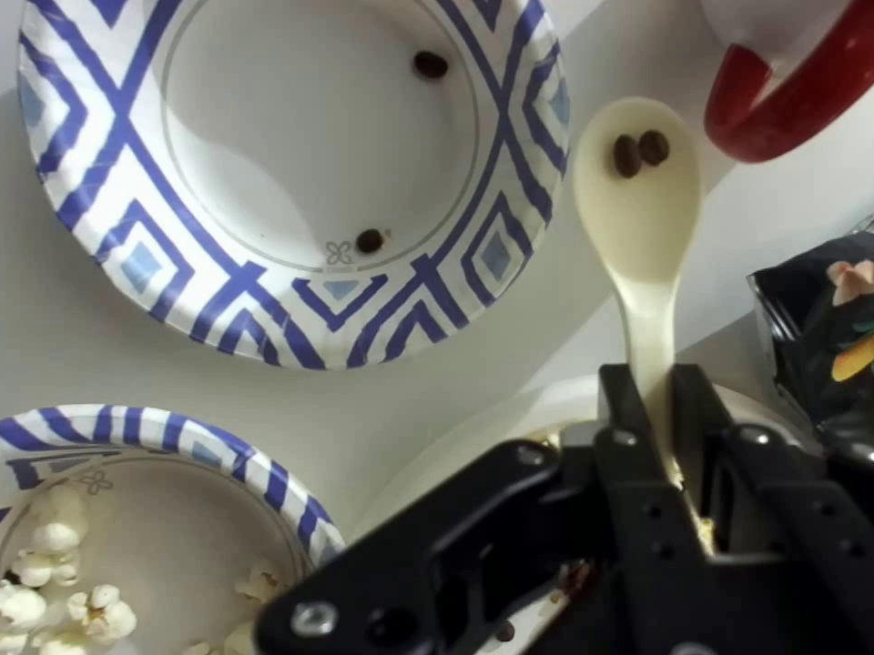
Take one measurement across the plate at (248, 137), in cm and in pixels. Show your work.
Physical span ≈ 13.9 cm
Edges: (43, 184), (559, 184)
Apparent span = 559 − 43 = 516 px
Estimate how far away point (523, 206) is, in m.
0.201
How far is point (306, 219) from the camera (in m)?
0.224
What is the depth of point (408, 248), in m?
0.227
